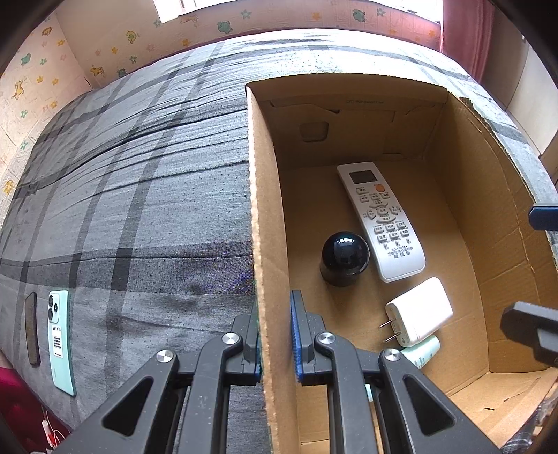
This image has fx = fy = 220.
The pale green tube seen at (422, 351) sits 0.122 m from the camera.
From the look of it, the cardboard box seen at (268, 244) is 0.094 m from the camera.
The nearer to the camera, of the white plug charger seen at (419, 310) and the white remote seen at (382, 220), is the white plug charger.
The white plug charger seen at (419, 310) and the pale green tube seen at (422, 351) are 0.034 m apart.
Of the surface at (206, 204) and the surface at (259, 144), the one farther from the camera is the surface at (206, 204).
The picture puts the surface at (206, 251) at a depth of 0.207 m.
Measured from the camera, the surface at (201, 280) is 0.194 m away.
